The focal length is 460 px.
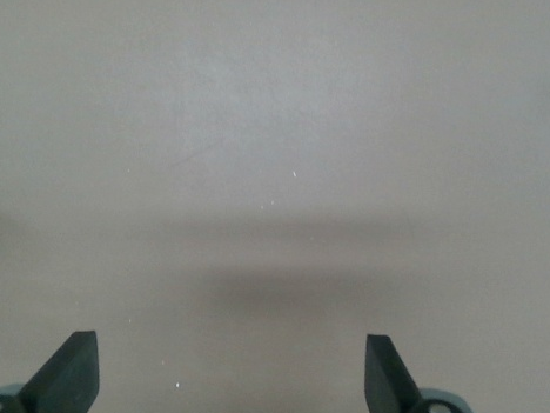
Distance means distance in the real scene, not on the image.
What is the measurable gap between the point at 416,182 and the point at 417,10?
20.3 cm

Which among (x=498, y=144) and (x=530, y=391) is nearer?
(x=498, y=144)

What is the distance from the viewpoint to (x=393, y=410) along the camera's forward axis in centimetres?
12.1

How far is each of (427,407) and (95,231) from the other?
50.7 centimetres

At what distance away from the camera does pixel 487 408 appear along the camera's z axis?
0.586 m

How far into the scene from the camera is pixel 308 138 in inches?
21.13

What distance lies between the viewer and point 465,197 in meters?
0.549

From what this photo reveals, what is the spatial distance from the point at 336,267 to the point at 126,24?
15.05 inches

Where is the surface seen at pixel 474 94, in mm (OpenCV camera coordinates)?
(235, -132, 533)

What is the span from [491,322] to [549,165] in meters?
0.204

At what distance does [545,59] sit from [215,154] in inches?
15.98

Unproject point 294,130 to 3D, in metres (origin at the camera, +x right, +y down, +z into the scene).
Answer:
(0.023, -0.091, 0.535)

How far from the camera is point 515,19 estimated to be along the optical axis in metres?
0.521

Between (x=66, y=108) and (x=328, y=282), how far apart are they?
1.238 feet

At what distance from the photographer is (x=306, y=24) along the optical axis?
51.9 centimetres

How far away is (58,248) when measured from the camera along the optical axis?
1.808 feet

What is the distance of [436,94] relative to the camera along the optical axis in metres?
0.532

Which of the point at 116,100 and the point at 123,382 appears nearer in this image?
the point at 116,100

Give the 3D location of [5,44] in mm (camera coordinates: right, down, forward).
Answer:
(-319, -192, 517)

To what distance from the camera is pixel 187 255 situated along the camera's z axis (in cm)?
55.4
